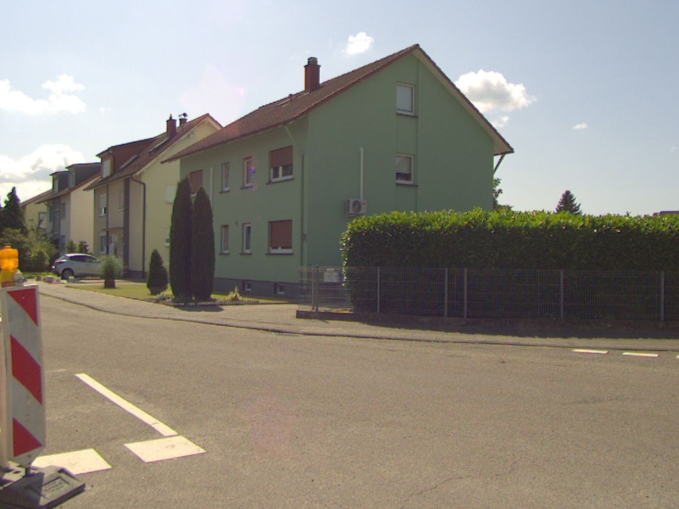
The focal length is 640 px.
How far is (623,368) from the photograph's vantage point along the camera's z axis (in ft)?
28.6

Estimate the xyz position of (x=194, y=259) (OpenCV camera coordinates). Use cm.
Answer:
(-437, 15, 1873)

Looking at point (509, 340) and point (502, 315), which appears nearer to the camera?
point (509, 340)

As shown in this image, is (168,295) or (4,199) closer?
(168,295)

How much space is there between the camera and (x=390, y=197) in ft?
84.6

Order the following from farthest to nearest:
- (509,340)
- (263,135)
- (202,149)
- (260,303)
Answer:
1. (202,149)
2. (263,135)
3. (260,303)
4. (509,340)

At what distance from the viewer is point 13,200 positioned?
60.0 meters

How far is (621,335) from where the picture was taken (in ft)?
42.8

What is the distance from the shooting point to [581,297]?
1502cm

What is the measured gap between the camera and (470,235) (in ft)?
48.4

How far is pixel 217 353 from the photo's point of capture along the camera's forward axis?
28.5 feet

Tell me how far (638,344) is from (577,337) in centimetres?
102

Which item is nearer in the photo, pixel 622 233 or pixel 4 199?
pixel 622 233

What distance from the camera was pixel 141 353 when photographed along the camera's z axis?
864 centimetres

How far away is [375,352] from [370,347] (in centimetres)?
70

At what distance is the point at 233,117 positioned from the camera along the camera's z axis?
32909mm

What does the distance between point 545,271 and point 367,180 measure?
11.1 meters

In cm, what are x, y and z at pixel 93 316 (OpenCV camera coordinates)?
(-550, 134, 1367)

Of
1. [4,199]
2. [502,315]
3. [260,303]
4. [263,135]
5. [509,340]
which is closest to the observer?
[509,340]

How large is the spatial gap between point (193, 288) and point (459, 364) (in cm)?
1190

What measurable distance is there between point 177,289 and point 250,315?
480 centimetres

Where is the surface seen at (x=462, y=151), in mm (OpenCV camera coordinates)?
(5227, -4310, 28265)

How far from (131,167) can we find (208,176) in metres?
10.4
